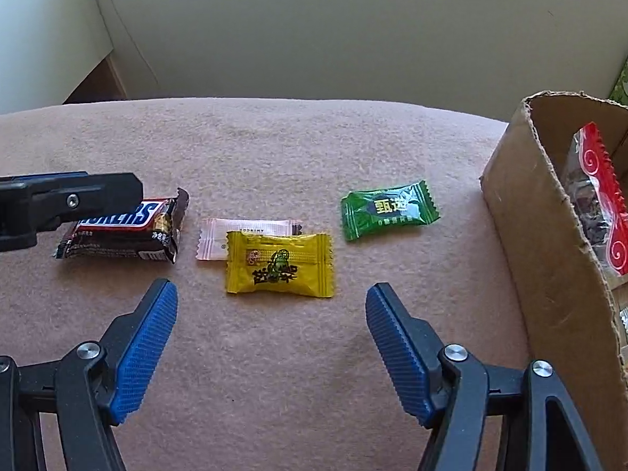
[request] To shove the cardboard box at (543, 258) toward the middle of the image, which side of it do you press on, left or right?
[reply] Right.
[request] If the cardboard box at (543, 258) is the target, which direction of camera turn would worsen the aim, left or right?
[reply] Left.
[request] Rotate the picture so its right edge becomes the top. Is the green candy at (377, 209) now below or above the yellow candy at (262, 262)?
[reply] Above.
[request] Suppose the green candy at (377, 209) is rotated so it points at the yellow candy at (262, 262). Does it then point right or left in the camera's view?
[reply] Left.
